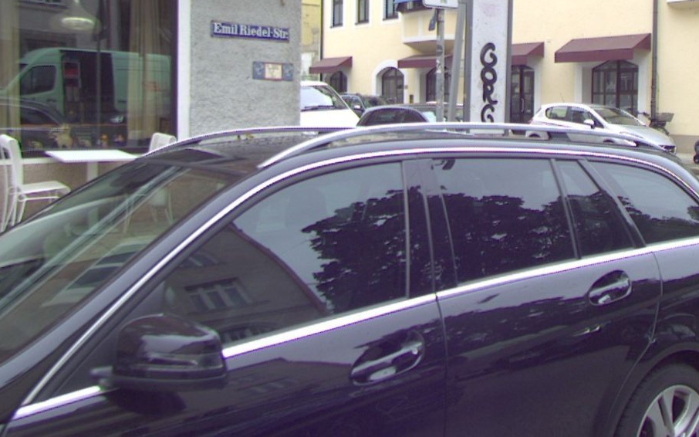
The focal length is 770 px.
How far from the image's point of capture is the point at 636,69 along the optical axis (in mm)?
21799

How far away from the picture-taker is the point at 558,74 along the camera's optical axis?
23891 mm

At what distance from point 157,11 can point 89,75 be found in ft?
16.1

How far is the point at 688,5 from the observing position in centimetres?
1956

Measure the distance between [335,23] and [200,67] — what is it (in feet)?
92.4

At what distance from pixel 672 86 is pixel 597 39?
2.76 metres

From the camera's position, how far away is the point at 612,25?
21.8 m

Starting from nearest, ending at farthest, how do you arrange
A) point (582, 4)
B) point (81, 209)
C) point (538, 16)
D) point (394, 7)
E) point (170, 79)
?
point (81, 209)
point (170, 79)
point (582, 4)
point (538, 16)
point (394, 7)

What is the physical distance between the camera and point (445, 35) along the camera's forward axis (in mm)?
5726

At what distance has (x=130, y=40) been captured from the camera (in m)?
8.89

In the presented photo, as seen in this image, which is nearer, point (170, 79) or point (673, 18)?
point (170, 79)

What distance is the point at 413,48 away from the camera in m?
30.6

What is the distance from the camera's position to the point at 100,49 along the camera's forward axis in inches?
530

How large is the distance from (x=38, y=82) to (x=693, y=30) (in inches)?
630

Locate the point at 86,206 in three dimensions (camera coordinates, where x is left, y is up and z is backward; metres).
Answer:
(0.99, 0.05, -3.02)

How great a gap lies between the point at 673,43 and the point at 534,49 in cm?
493

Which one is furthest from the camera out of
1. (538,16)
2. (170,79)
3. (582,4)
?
(538,16)

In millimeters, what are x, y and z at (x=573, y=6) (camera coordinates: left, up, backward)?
(-7053, 6381, -23032)

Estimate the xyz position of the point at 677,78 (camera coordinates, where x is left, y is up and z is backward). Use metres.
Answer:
(-9.05, 3.68, -20.13)

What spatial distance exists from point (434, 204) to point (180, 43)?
5547 millimetres

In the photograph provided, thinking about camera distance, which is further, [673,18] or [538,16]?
[538,16]

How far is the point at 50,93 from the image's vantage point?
1312cm
